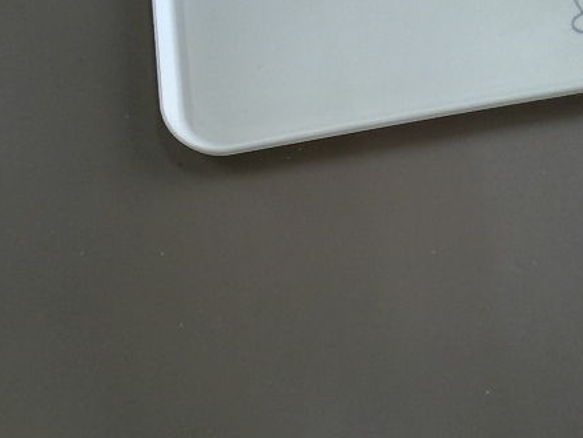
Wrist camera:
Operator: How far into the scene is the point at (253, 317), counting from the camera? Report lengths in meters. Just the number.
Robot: 0.306
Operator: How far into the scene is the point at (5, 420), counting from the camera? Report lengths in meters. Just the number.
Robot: 0.307
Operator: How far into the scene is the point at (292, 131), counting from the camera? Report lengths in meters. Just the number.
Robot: 0.329
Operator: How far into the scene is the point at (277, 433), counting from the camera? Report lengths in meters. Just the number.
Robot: 0.289
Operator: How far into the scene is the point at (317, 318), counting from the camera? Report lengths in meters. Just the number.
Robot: 0.302
